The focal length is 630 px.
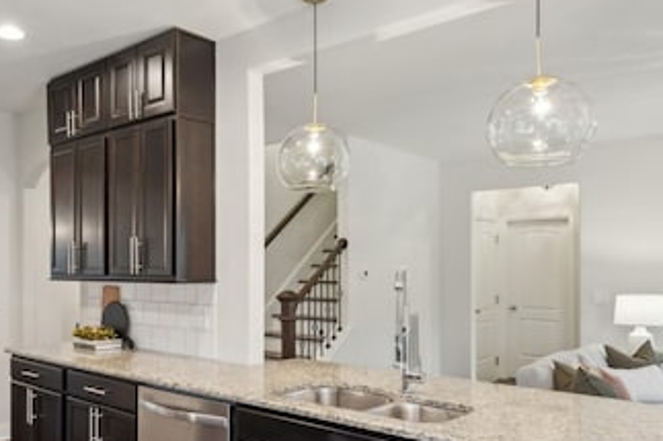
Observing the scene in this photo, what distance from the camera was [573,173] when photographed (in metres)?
7.65

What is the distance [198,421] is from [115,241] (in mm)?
1507

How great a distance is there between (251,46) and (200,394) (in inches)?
76.9

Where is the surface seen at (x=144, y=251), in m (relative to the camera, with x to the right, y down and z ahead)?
(-1.11, 0.18, 3.63)

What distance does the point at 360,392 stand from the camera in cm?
293

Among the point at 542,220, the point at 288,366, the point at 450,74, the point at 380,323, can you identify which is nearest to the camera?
the point at 288,366

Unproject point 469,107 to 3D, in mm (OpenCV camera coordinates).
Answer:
(1087, -917, 5762)

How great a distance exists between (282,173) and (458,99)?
107 inches

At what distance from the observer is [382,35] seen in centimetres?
320

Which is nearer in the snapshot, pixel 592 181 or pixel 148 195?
pixel 148 195

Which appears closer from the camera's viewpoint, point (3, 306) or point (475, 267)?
point (3, 306)

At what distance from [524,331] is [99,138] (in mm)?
6369

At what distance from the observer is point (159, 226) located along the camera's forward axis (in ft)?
11.7

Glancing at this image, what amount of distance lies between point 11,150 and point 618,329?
6.29 m

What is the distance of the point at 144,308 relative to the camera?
402 cm

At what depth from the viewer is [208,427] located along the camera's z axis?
2.71 m

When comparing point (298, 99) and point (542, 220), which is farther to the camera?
point (542, 220)

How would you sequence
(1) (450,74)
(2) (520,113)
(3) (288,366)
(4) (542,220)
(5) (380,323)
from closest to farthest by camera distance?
1. (2) (520,113)
2. (3) (288,366)
3. (1) (450,74)
4. (5) (380,323)
5. (4) (542,220)

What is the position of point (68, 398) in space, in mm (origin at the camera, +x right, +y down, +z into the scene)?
(-1516, 1032, 3386)

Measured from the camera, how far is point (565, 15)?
3.84 m

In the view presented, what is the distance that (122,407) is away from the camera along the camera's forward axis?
121 inches

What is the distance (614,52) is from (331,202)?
4.08m

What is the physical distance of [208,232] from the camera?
362cm
